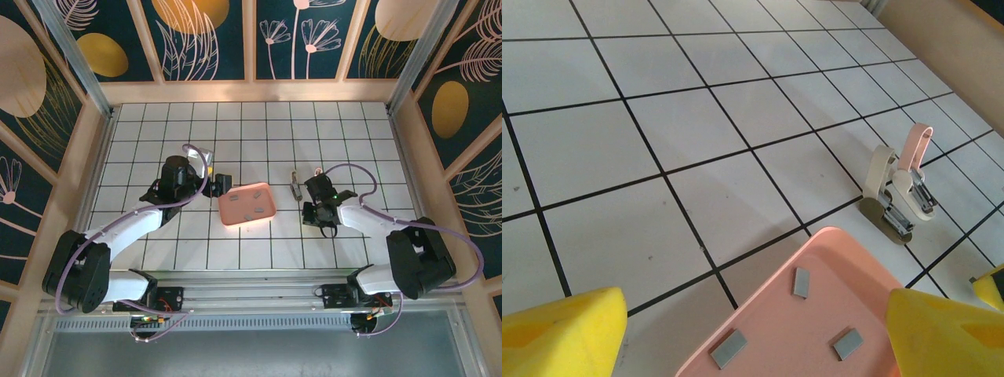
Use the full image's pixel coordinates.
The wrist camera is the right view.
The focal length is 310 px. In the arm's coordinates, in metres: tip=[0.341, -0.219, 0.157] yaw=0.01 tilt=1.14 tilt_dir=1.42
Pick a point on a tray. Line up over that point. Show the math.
Tray: at (817, 236)
Spot straight below the gripper: (689, 361)
Error right in the image ~ 0.094 m
Error up in the image ~ 0.098 m
Image right, in the arm's axes = (cos(yaw), sin(yaw)) = (cos(0.01), sin(0.01)) = (1.000, 0.010)
Image up, in the arm's axes = (-sin(yaw), cos(yaw)) = (-0.010, 1.000)
Move = error right * image right + error up * image up = 0.094 * (1.000, 0.010) + 0.098 * (-0.010, 1.000) = (0.093, 0.099) m
Goal = tip + move = (0.341, -0.219) + (0.093, 0.099) = (0.434, -0.120) m
Length of the move = sqrt(0.093**2 + 0.099**2) = 0.136 m
Lined up before the move (within 0.02 m)? 0.136 >= 0.02, so no
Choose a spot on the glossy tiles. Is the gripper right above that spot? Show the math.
Glossy tiles: at (698, 133)
Spot straight below the gripper: (689, 361)
Error right in the image ~ -0.015 m (as if seen from straight overhead; perspective puts the point's pixel right of the landing spot)
Error up in the image ~ 0.212 m
Image right, in the arm's axes = (cos(yaw), sin(yaw)) = (cos(0.01), sin(0.01)) = (1.000, 0.010)
Image up, in the arm's axes = (-sin(yaw), cos(yaw)) = (-0.010, 1.000)
Move = error right * image right + error up * image up = -0.015 * (1.000, 0.010) + 0.212 * (-0.010, 1.000) = (-0.017, 0.212) m
Goal = tip + move = (0.341, -0.219) + (-0.017, 0.212) = (0.324, -0.007) m
Length of the move = sqrt((-0.017)**2 + 0.212**2) = 0.213 m
Lined up (within 0.02 m)? 0.213 >= 0.02, so no
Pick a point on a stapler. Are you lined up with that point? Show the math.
Stapler: at (909, 198)
Spot straight below the gripper: (689, 361)
Error right in the image ~ 0.241 m
Error up in the image ~ 0.187 m
Image right, in the arm's axes = (cos(yaw), sin(yaw)) = (cos(0.01), sin(0.01)) = (1.000, 0.010)
Image up, in the arm's axes = (-sin(yaw), cos(yaw)) = (-0.010, 1.000)
Move = error right * image right + error up * image up = 0.241 * (1.000, 0.010) + 0.187 * (-0.010, 1.000) = (0.239, 0.189) m
Goal = tip + move = (0.341, -0.219) + (0.239, 0.189) = (0.580, -0.030) m
Length of the move = sqrt(0.239**2 + 0.189**2) = 0.305 m
Lined up (within 0.02 m)? 0.305 >= 0.02, so no
